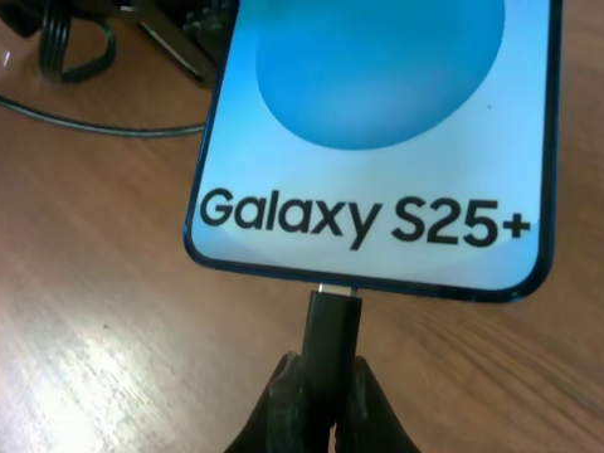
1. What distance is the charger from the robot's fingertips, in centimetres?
1.7 centimeters
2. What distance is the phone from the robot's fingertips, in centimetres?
5.4 centimeters
